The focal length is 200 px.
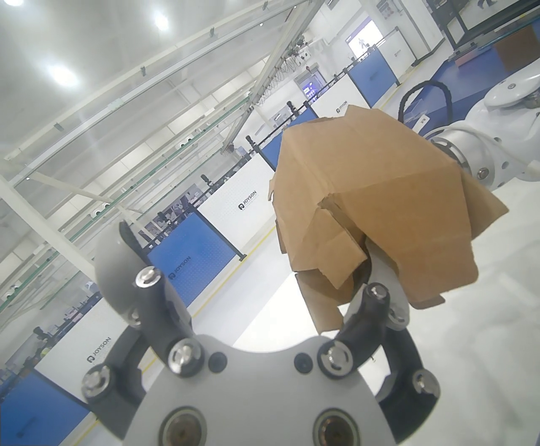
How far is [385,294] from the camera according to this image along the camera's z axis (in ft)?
0.261

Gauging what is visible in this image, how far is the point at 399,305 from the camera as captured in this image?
8.2 cm

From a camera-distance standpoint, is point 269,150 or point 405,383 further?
point 269,150

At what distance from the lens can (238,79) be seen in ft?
18.240

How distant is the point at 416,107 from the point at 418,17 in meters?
6.226

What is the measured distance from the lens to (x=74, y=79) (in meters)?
2.780

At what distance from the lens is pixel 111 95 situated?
130.92 inches

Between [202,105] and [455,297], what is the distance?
20.579 feet

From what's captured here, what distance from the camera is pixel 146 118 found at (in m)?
4.508

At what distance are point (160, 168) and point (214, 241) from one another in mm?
3284

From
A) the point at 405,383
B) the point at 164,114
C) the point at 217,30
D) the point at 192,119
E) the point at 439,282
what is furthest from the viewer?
the point at 192,119

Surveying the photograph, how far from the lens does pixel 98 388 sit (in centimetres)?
5.8

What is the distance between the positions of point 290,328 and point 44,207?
548.2cm

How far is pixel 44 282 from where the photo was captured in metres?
3.970

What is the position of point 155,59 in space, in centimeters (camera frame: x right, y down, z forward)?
(-193.8, -294.3, 345.0)

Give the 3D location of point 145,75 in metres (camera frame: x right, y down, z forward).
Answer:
(-2.146, -2.699, 3.539)

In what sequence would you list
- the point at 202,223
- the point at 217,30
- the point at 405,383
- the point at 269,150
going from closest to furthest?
the point at 405,383 → the point at 202,223 → the point at 269,150 → the point at 217,30

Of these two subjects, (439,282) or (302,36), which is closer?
(439,282)

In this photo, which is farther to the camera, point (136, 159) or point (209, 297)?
point (136, 159)

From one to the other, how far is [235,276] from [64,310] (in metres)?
4.271

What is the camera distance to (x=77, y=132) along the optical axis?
3136mm

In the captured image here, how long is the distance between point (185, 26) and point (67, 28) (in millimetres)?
1989

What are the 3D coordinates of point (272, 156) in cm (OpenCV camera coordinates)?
(18.4, -115.8, 354.8)
